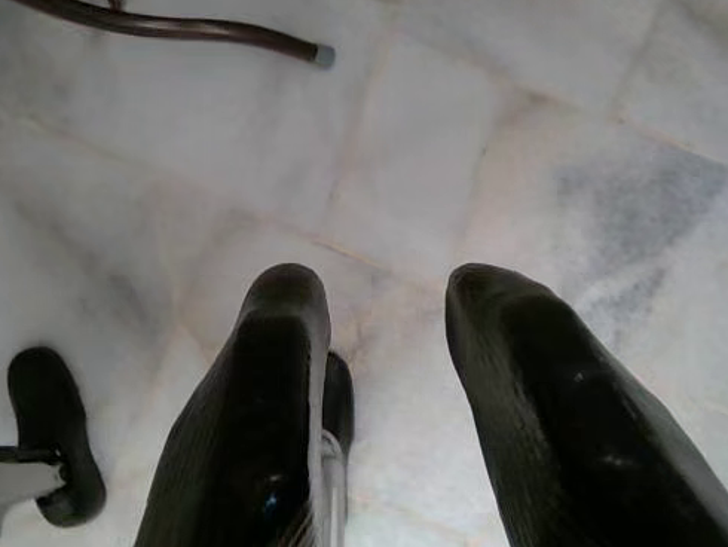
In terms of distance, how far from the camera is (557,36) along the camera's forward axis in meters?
0.674

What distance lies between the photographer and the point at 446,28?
67.3 centimetres

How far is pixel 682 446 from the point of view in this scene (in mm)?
66

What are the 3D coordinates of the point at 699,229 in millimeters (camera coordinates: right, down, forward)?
(356, -47, 660)

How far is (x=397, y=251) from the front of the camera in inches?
25.73

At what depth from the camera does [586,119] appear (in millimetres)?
667

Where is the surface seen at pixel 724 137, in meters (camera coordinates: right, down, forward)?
(0.389, -0.148, 0.667)

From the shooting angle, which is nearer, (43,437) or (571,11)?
(43,437)

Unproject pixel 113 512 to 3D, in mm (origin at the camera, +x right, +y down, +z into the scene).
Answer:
(-266, 254, 634)

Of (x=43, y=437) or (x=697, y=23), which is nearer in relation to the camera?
(x=43, y=437)

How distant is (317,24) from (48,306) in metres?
0.438

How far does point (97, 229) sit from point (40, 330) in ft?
0.417

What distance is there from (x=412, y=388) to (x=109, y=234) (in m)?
0.372

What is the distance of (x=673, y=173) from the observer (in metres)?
0.663

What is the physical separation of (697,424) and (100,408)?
0.628 meters

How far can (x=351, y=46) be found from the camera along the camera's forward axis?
670 millimetres

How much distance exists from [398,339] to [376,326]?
0.090 feet

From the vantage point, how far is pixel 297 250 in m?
0.652

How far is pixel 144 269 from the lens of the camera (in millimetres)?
650

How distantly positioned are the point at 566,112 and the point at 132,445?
594mm
